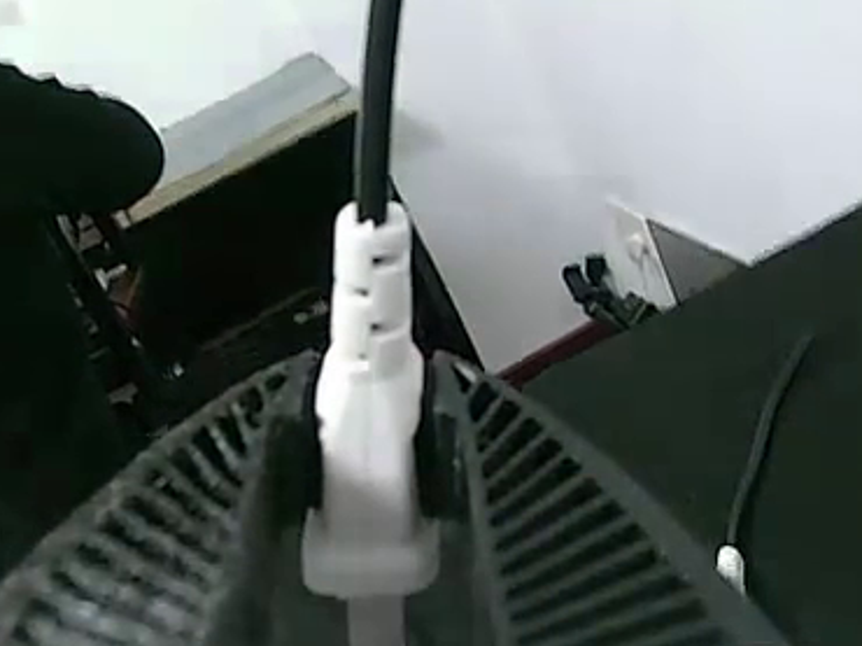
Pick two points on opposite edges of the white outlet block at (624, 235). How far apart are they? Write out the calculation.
Real span ≈ 14.5 cm
Edge pixels: (611, 198), (648, 299)
Apparent span = √((648 - 611)² + (299 - 198)²) = 108 px
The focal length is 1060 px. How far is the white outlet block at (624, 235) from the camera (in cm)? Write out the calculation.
Depth = focal length · real span / apparent span = 1060 · 14.5 / 108 = 142.3 cm
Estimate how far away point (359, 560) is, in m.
0.123
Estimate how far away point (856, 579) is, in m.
0.312
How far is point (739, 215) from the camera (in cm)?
107.2
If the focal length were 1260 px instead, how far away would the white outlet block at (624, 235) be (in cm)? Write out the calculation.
Depth = focal length · real span / apparent span = 1260 · 14.5 / 108 = 169.2 cm
